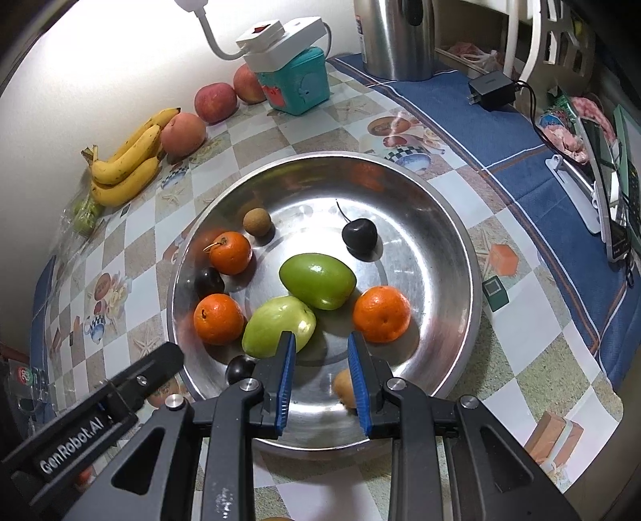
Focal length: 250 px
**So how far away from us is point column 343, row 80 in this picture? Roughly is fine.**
0.31 meters

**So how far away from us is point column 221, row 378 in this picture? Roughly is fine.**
0.17 meters

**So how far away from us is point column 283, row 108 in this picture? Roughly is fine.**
0.28 meters

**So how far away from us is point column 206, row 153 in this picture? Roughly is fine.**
0.29 meters

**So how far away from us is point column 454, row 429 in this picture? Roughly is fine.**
0.06 meters

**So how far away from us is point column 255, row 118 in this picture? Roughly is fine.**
0.30 meters

